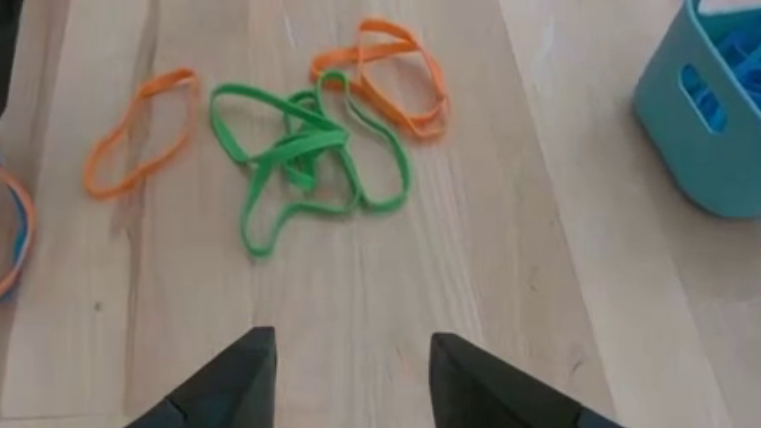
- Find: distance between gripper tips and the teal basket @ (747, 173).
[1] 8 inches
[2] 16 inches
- [1] 8 inches
